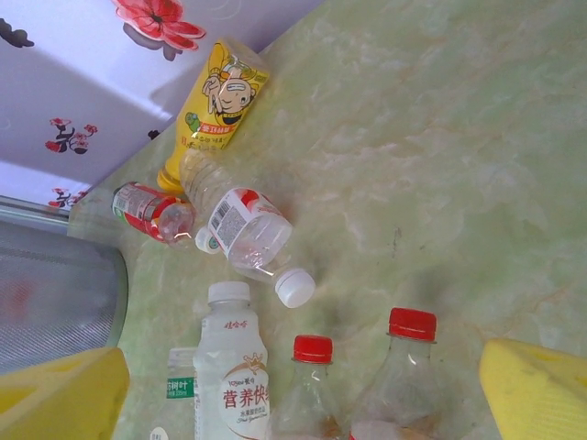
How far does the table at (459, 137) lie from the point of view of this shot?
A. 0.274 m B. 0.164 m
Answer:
A.
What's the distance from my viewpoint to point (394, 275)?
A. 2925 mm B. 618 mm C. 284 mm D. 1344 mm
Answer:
C.
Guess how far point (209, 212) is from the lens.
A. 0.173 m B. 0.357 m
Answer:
B.
